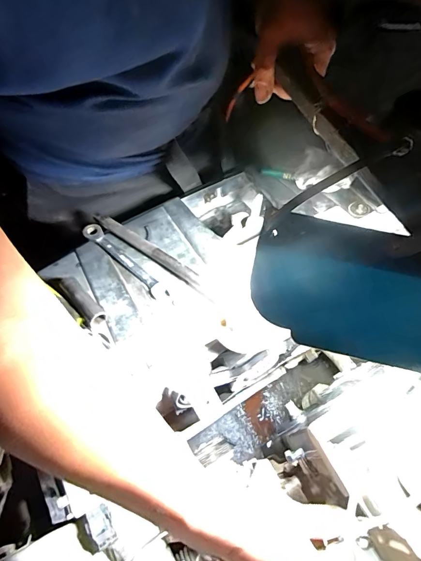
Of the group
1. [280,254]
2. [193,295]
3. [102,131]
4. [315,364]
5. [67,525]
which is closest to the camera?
[280,254]

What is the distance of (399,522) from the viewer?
0.345 metres

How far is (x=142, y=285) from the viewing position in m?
0.439

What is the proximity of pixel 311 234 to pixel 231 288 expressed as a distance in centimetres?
23.5

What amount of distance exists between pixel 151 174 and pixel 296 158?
0.853 ft

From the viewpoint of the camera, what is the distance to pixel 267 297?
22.4 centimetres

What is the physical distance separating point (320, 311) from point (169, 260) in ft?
0.843

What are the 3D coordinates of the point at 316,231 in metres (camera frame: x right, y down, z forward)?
(0.072, -0.033, 0.234)

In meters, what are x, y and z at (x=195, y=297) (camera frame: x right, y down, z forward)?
(-0.019, 0.022, 0.436)

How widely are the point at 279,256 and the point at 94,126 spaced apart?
25.7 centimetres

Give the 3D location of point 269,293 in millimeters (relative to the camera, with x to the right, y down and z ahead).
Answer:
(38, 9, 224)

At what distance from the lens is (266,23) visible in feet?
1.231

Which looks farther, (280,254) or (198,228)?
(198,228)

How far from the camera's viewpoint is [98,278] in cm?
44.9

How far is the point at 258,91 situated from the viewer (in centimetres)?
38.9

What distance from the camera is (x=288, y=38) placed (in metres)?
0.372

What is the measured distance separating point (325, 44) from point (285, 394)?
100.9 centimetres

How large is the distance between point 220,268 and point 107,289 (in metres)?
0.149

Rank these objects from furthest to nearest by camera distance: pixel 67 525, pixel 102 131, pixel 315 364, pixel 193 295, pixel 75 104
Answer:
pixel 315 364 → pixel 67 525 → pixel 193 295 → pixel 102 131 → pixel 75 104

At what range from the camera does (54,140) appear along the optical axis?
39.1 cm

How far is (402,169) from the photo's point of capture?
24.6 cm

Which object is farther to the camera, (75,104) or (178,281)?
(178,281)

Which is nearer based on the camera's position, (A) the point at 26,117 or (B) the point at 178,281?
(A) the point at 26,117
